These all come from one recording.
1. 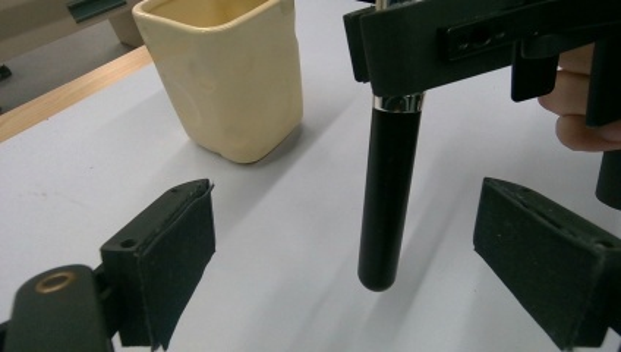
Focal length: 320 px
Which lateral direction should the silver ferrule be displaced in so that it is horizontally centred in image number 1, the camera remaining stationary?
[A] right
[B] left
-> B
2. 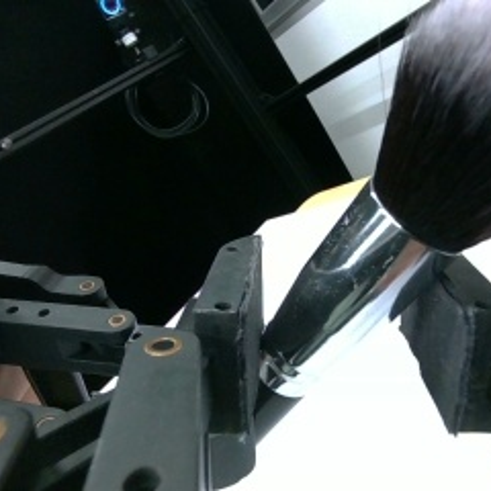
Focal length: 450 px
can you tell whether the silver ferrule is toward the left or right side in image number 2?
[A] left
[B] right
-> B
